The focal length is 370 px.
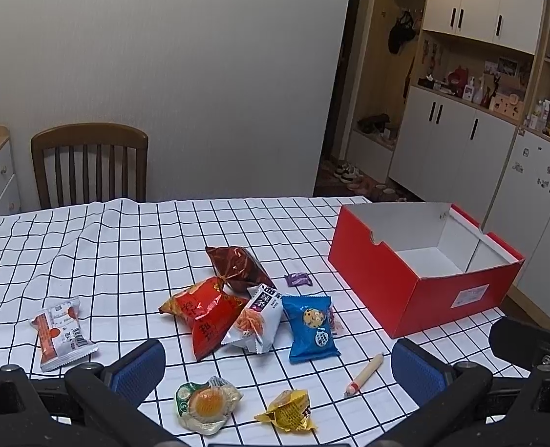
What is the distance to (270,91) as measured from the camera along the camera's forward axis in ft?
4.366

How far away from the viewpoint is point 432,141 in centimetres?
231.6

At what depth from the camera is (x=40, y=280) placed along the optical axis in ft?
1.476

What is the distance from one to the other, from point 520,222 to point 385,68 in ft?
6.128

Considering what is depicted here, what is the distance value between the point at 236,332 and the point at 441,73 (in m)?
2.737

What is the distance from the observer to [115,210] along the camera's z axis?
642 millimetres

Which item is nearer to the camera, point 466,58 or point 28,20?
point 28,20

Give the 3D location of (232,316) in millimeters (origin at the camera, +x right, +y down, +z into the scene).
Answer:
(-50, 106, 411)

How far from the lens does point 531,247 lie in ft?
5.502

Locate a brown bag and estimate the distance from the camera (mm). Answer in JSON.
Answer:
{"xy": [237, 263], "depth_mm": 502}

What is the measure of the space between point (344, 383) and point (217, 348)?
155 millimetres

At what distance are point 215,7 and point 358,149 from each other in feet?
7.247

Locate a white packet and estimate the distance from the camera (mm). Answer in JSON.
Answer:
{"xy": [256, 326], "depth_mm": 396}

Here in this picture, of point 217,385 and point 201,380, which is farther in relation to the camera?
point 201,380

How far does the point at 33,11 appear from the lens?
0.834 metres

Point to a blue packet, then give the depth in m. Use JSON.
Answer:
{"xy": [309, 328], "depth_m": 0.414}

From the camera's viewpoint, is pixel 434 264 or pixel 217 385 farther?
pixel 434 264

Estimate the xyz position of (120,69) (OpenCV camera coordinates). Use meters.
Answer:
(-0.511, -0.522, 1.068)

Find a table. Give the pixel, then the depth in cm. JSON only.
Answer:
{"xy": [88, 251], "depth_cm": 53.4}

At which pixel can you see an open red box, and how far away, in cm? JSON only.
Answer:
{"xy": [418, 284], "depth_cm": 41.7}

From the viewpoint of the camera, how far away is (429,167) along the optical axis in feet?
7.782

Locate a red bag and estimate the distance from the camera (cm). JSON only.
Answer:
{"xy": [204, 312], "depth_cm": 39.7}

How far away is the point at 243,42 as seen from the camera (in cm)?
119.3
